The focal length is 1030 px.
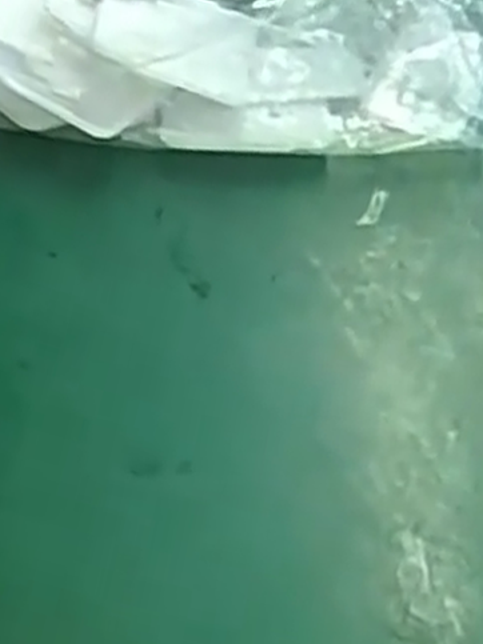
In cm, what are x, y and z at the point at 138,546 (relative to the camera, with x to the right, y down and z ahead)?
(-3.3, 7.1, 33.1)

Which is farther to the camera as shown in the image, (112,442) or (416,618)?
(112,442)

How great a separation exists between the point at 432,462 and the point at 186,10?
0.219m

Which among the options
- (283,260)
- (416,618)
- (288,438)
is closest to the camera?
(416,618)

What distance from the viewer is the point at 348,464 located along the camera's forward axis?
13.38 inches

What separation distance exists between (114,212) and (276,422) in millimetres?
109

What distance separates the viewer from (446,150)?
0.412 m

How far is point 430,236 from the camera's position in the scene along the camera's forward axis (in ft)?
1.295

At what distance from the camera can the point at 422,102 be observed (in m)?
0.411

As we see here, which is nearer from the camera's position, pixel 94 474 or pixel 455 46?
pixel 94 474

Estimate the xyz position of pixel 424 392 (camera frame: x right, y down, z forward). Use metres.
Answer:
(0.061, 0.023, 0.358)

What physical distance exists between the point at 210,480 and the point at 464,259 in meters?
0.128

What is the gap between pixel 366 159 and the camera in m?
0.408

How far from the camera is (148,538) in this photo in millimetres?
332

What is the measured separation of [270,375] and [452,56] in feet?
0.502

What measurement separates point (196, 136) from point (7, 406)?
0.130m

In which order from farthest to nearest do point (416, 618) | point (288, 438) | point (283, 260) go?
1. point (283, 260)
2. point (288, 438)
3. point (416, 618)

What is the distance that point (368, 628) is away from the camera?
31.3 centimetres

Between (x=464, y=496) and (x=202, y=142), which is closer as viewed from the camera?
(x=464, y=496)

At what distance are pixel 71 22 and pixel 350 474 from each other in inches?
8.43

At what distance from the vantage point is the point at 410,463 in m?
0.343

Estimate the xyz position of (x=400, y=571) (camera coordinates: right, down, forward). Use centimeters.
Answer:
(4.7, 7.5, 32.2)

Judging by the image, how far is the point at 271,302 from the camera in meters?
0.379
